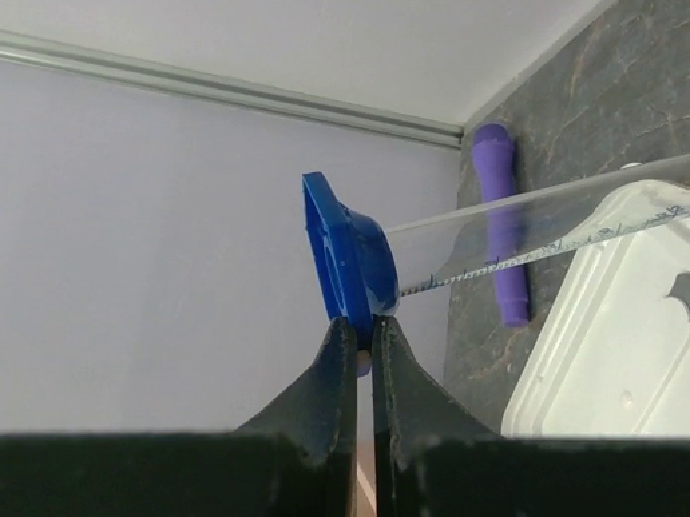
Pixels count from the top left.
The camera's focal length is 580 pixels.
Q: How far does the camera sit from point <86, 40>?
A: Somewhere near 0.763m.
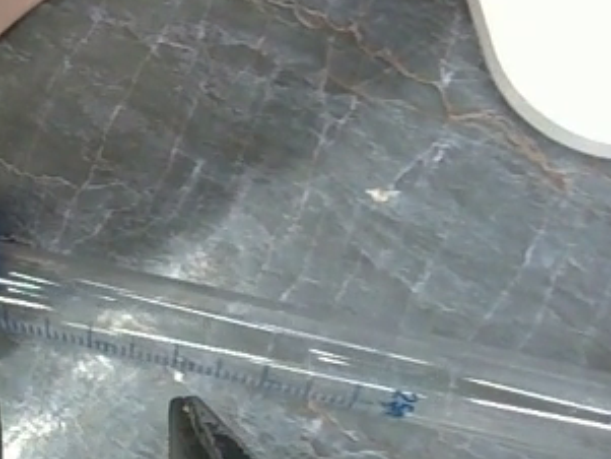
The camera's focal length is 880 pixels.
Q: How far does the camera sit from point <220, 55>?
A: Somewhere near 0.234m.
